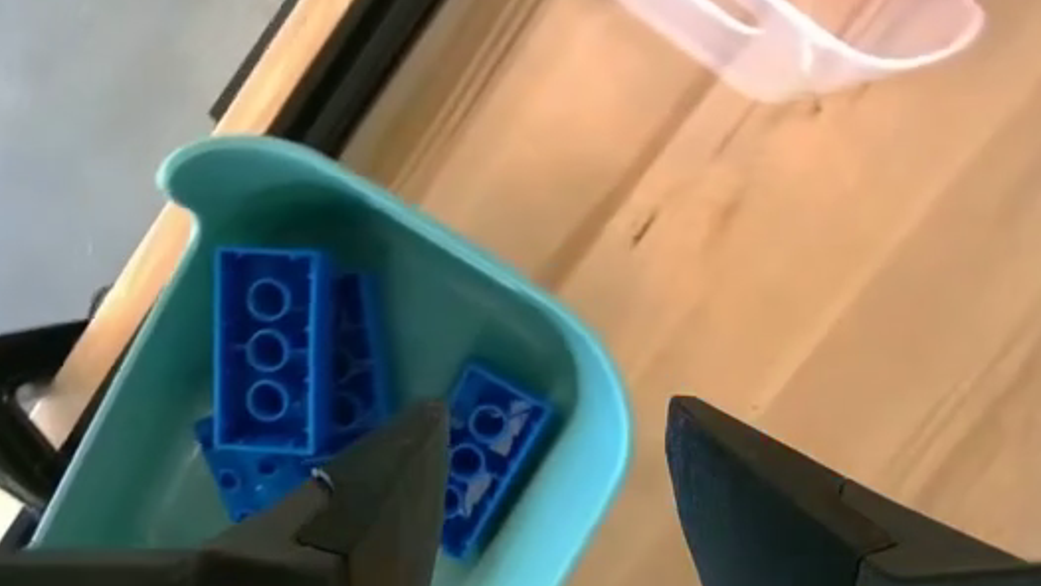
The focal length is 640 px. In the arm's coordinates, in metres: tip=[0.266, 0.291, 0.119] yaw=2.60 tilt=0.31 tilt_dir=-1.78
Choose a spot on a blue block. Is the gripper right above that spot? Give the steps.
Blue block: at (272, 357)
Where the gripper would land: (575, 358)
Offset right in the picture ≈ -0.096 m
Offset up in the picture ≈ 0.001 m
Picture right, in the arm's axes = (cos(yaw), sin(yaw)) = (cos(2.60), sin(2.60)) = (-0.857, 0.516)
Picture up, in the arm's axes = (-sin(yaw), cos(yaw)) = (-0.516, -0.857)
Move = offset right × picture right + offset up × picture up = -0.096 × (-0.857, 0.516) + 0.001 × (-0.516, -0.857) = (0.082, -0.050) m
New position = tip + move = (0.266, 0.291) + (0.082, -0.050) = (0.348, 0.241) m
Length of the move = √(0.082² + (-0.050)²) = 0.096 m
Lined up (within 0.02 m)? 0.096 ≥ 0.02, so no
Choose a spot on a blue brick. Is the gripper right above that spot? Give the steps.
Blue brick: at (258, 478)
Where the gripper would land: (575, 358)
Offset right in the picture ≈ -0.113 m
Offset up in the picture ≈ -0.046 m
Picture right, in the arm's axes = (cos(yaw), sin(yaw)) = (cos(2.60), sin(2.60)) = (-0.857, 0.516)
Picture up, in the arm's axes = (-sin(yaw), cos(yaw)) = (-0.516, -0.857)
Move = offset right × picture right + offset up × picture up = -0.113 × (-0.857, 0.516) + (-0.046) × (-0.516, -0.857) = (0.121, -0.019) m
New position = tip + move = (0.266, 0.291) + (0.121, -0.019) = (0.387, 0.272) m
Length of the move = √(0.121² + (-0.019)²) = 0.122 m
Lined up (within 0.02 m)? 0.122 ≥ 0.02, so no
